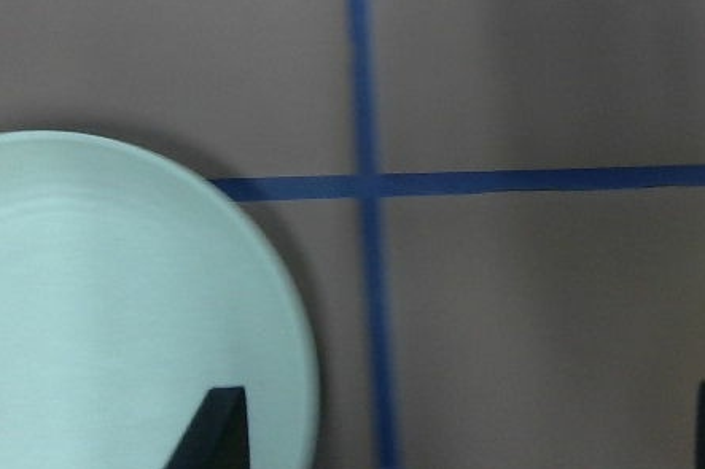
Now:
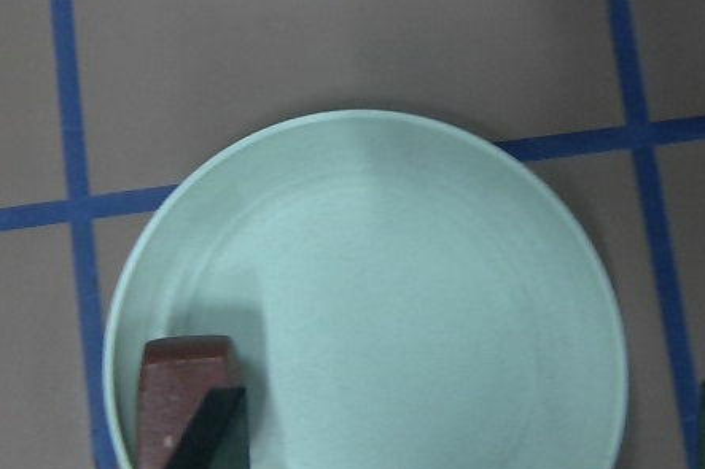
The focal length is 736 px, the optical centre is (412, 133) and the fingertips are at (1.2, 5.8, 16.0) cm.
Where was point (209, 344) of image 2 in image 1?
out of view
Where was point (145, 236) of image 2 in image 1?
out of view
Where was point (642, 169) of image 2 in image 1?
[365, 218]
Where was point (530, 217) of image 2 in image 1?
[237, 254]
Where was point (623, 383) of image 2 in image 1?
[309, 432]
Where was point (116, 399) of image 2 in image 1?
out of view
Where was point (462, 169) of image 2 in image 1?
[174, 201]
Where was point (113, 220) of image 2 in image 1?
out of view
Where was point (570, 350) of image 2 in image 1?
[266, 394]
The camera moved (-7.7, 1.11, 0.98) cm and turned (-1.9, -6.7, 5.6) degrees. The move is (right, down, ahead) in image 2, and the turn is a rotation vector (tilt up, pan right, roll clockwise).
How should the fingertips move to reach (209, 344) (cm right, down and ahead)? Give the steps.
Match in image 1: out of view, so can't triangulate
Estimated depth ≈ 27.3 cm
Right of the camera = (x − centre x) × depth ÷ focal length = (209 − 412) × 27.3 ÷ 736 = -7.5 cm
Down from the camera = (y − centre y) × depth ÷ focal length = (344 − 133) × 27.3 ÷ 736 = 7.8 cm
Offset = (right, down, depth) − fingertips = (-7.5, 7.8, 27.3) − (1.2, 5.8, 16.0) = (-8.7, 2.0, 11.3) cm
If I closed now, would that point be between the fingertips? no
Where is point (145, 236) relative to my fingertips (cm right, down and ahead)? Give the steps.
Match in image 1: out of view, so can't triangulate
Estimated depth ≈ 28.5 cm
Right of the camera = (x − centre x) × depth ÷ focal length = (145 − 412) × 28.5 ÷ 736 = -10.3 cm
Down from the camera = (y − centre y) × depth ÷ focal length = (236 − 133) × 28.5 ÷ 736 = 4.0 cm
Offset = (right, down, depth) − fingertips = (-10.3, 4.0, 28.5) − (1.2, 5.8, 16.0) = (-11.5, -1.8, 12.5) cm
If I closed now, would that point be between the fingertips? no
